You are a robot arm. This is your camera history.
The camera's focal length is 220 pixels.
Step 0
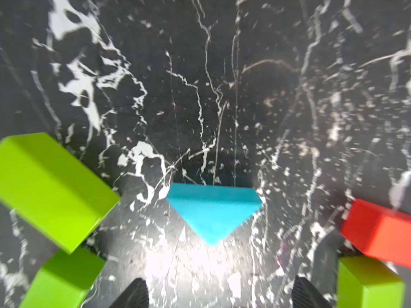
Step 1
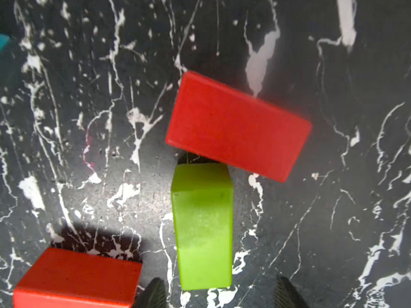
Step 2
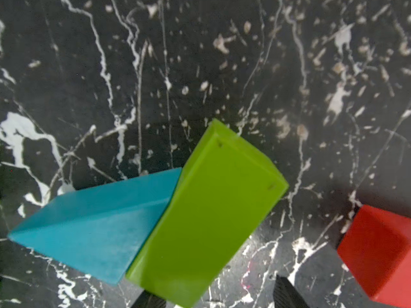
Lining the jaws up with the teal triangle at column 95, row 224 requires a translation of 4.2 centimeters left and 4.1 centimeters up.
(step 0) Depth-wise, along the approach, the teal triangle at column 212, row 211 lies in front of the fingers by 3.4 centimeters.
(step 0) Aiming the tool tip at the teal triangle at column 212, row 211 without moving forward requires 0.7 centimeters left and 1.3 centimeters up.
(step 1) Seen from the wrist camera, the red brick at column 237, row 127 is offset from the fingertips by 0.5 centimeters right.
